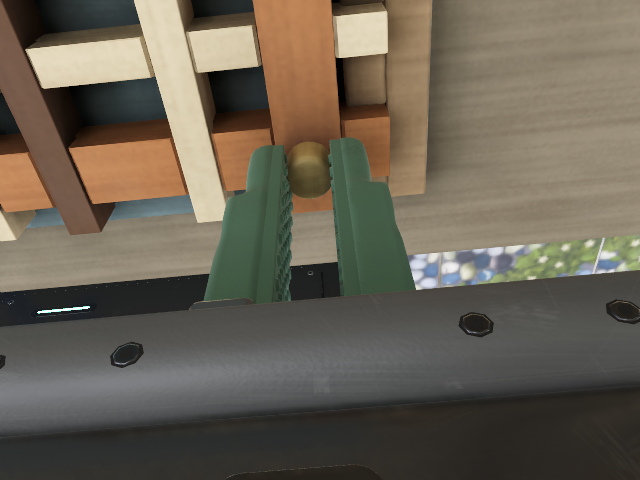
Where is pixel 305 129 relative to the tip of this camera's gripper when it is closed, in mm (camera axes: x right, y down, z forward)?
(-2, -13, 2)

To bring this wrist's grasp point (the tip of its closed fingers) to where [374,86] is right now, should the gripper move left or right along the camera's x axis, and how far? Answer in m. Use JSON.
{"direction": "right", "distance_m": 0.021}

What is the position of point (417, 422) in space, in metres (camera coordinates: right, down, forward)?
(0.011, 0.021, 0.059)

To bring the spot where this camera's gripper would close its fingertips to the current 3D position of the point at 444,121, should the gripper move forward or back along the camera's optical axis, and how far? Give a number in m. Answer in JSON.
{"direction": "forward", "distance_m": 0.032}

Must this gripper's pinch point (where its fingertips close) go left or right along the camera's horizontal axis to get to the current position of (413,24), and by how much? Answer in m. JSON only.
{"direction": "right", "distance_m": 0.032}

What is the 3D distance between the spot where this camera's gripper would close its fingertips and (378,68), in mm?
40

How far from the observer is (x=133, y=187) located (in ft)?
0.576

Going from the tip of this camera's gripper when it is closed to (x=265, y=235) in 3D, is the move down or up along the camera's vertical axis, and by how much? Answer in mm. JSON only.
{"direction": "down", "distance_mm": 22}

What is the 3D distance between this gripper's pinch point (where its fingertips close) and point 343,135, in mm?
17

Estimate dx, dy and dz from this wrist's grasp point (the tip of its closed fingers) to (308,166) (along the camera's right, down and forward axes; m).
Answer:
(0.000, 0.001, -0.011)

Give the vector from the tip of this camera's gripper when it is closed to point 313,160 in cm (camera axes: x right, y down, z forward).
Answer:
(0.1, -0.1, -1.2)

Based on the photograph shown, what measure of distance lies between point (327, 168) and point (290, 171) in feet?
0.037

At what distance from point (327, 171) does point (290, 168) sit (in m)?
0.011

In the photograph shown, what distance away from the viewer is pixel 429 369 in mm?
66

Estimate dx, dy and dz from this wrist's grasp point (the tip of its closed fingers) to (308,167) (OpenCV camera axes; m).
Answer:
(0.000, 0.001, -0.011)

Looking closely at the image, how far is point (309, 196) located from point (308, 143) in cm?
1.7

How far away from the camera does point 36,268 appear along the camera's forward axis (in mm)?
231

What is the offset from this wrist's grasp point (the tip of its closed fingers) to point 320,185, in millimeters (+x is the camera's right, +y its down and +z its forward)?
(3, 6, -7)

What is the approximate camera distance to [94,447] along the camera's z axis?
61mm

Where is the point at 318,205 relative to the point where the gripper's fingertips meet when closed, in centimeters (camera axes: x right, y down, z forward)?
(0.3, 1.0, 2.0)
